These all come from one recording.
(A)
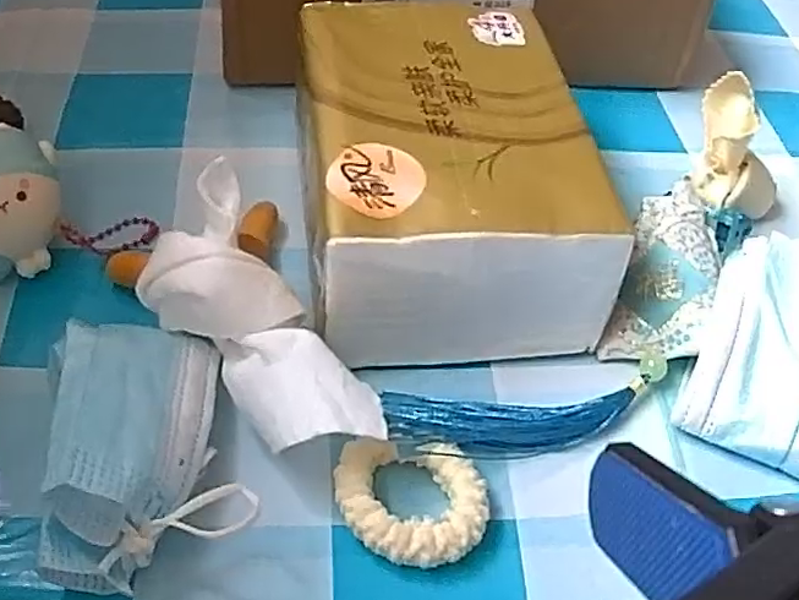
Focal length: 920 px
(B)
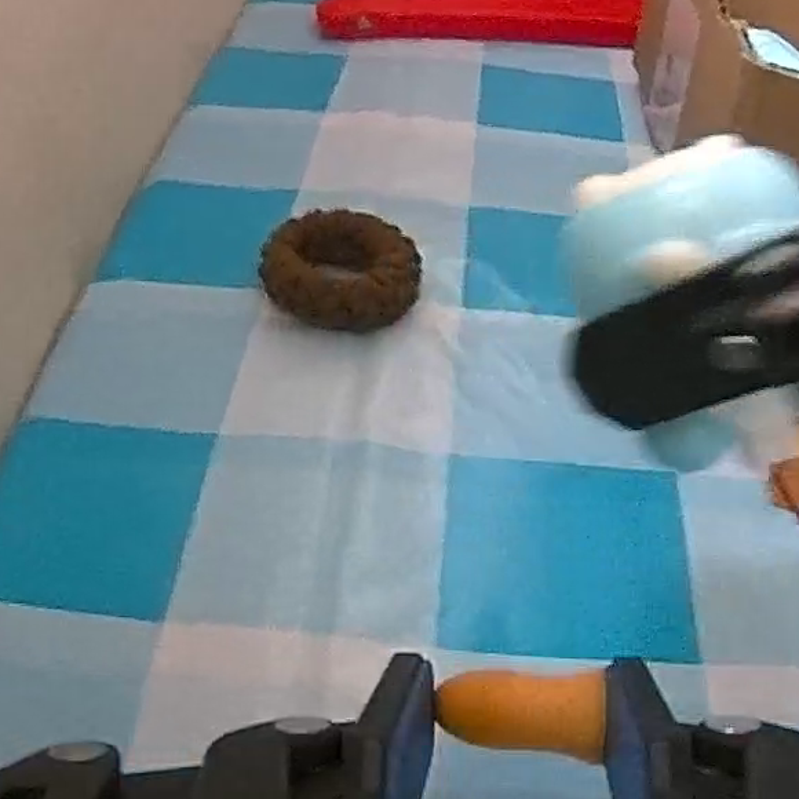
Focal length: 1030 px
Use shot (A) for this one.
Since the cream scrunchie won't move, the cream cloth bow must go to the left in the image to meet it.
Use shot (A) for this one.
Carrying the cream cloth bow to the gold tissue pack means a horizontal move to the left in the frame.
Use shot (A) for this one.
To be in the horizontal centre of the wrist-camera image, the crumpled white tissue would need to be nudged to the right.
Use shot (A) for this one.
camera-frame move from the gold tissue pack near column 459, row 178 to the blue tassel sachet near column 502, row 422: 1.5 cm to the right, 7.6 cm down and 0.1 cm forward
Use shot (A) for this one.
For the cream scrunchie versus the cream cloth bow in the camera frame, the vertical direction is down.
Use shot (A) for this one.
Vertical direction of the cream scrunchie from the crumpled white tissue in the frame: down
